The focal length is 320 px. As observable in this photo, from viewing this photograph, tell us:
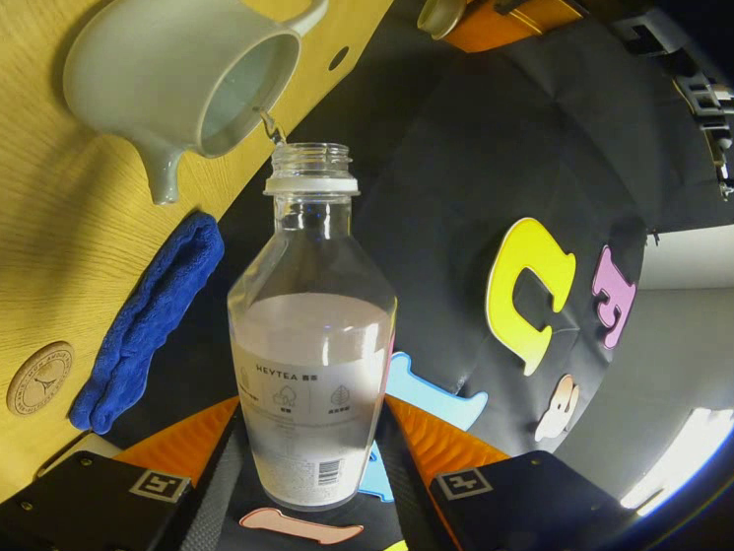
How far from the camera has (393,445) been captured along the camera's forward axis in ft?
0.355

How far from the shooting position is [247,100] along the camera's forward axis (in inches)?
4.03

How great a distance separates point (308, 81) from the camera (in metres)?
0.366

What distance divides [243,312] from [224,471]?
2.65 inches

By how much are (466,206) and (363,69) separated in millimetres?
356

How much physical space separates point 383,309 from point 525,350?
2.108ft

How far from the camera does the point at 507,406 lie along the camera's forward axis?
619 millimetres

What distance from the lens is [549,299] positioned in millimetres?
640

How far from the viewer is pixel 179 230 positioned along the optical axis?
0.941 feet

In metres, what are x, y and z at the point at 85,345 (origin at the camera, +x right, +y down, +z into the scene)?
(-0.253, 0.079, 0.195)

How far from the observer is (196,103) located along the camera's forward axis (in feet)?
0.192

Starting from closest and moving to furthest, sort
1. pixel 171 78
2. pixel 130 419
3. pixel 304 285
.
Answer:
pixel 171 78, pixel 304 285, pixel 130 419

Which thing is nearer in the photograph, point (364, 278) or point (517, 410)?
point (364, 278)

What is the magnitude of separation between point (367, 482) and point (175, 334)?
480 mm

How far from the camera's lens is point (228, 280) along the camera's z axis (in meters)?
0.431

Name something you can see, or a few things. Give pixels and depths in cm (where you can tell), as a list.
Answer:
- grey wall [692, 315]
- teapot [179, 80]: 5.5 cm
- lid [441, 11]
- water bottle [312, 325]

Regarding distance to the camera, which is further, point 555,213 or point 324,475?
point 555,213

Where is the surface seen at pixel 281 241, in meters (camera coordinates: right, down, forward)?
(-0.028, -0.013, 0.100)
